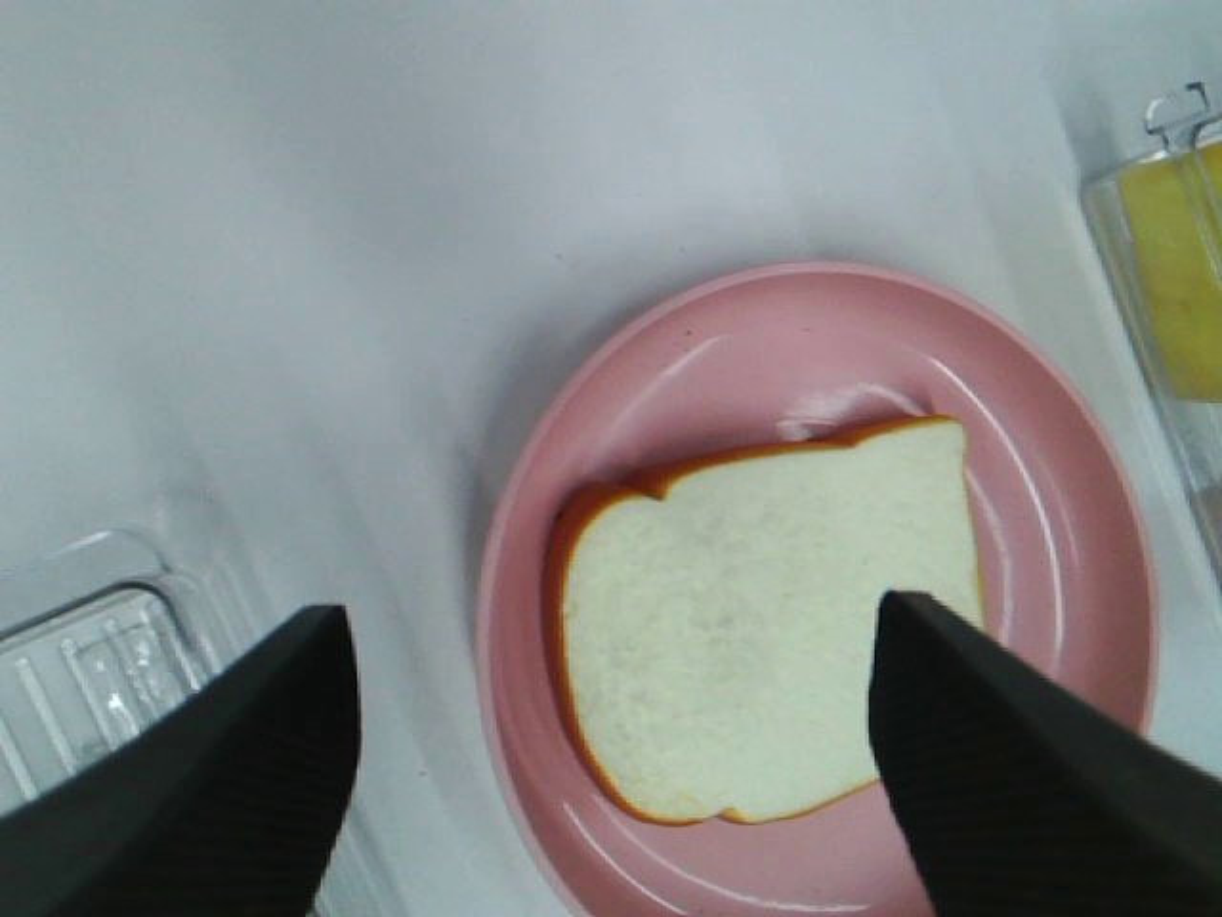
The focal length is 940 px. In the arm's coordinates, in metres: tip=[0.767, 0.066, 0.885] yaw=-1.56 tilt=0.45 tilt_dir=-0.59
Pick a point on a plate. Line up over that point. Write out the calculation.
Plate: pixel (778, 352)
Spot straight below the gripper: (452, 530)
Error right in the picture ≈ 0.097 m
Error up in the picture ≈ 0.054 m
Picture right, in the arm's axes = (cos(yaw), sin(yaw)) = (cos(-1.56), sin(-1.56)) = (0.011, -1.000)
Picture up, in the arm's axes = (-sin(yaw), cos(yaw)) = (1.000, 0.011)
Move = error right × picture right + error up × picture up = 0.097 × (0.011, -1.000) + 0.054 × (1.000, 0.011) = (0.055, -0.096) m
New position = tip + move = (0.767, 0.066) + (0.055, -0.096) = (0.822, -0.030) m
Distance to move = √(0.055² + (-0.096)²) = 0.111 m
Lined up already (within 0.02 m)? 0.111 ≥ 0.02, so no
